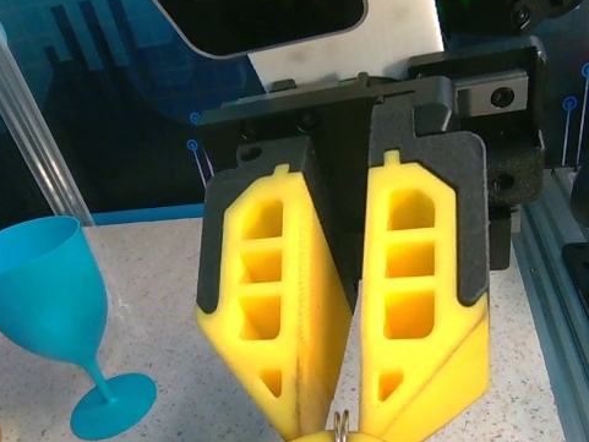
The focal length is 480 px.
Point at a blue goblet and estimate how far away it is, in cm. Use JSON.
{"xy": [33, 279], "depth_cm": 30.1}
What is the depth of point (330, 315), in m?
0.127
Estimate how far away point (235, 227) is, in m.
0.113
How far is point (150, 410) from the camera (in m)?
0.407
